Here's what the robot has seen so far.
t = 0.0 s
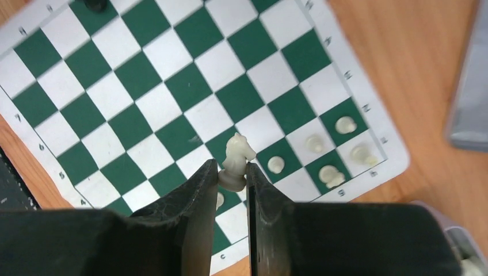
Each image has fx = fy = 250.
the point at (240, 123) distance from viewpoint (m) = 0.248
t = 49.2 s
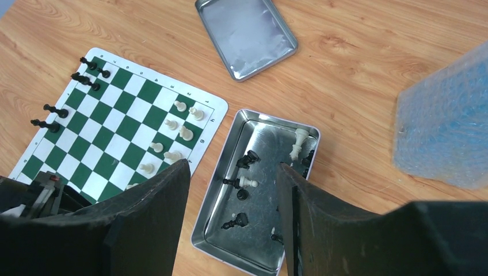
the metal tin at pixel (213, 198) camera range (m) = 0.342
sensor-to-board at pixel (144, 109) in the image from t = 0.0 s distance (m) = 0.251
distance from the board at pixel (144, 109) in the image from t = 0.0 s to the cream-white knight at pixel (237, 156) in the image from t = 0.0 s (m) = 0.151
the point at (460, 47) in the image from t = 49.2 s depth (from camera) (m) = 0.339
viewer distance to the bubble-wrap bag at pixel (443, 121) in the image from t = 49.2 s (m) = 0.218
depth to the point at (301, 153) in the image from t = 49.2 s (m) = 0.349
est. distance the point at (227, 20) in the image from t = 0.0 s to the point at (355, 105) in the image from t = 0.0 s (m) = 0.148
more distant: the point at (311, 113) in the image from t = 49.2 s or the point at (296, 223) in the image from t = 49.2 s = point at (311, 113) in the image from t = 49.2 s
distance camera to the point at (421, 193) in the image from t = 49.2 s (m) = 0.305
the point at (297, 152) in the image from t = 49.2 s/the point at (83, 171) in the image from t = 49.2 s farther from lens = point at (83, 171) in the image from t = 49.2 s
